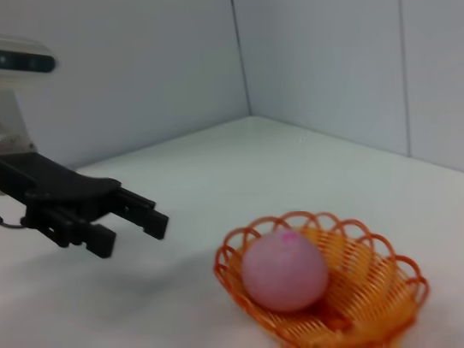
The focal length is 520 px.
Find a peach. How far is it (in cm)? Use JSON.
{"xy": [283, 271], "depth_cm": 37.9}
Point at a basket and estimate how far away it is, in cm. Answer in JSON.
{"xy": [380, 301], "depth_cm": 37.6}
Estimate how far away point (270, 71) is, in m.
0.892
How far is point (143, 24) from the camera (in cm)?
87.4
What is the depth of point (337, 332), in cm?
36.4
